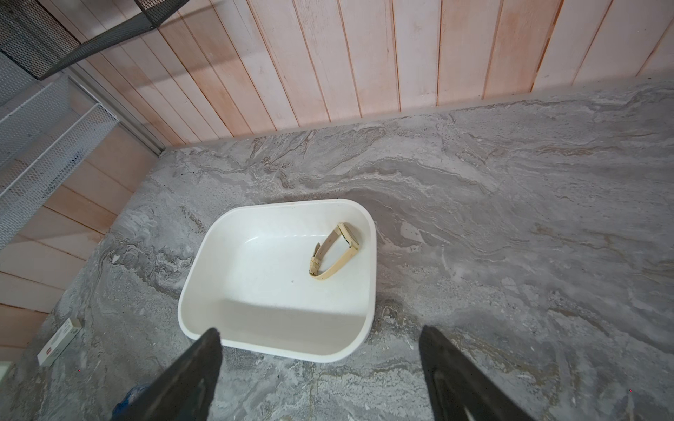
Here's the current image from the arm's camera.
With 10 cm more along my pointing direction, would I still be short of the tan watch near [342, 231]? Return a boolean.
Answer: True
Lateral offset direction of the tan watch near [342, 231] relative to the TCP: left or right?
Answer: Right
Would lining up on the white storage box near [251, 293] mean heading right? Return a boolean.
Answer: False
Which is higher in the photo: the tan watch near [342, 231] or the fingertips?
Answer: The tan watch near [342, 231]
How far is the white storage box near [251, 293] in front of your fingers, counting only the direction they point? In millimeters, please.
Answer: Roughly 192 mm
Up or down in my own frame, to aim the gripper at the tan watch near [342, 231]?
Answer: Down
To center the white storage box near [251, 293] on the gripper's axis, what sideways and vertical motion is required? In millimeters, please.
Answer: Left 106 mm, down 169 mm
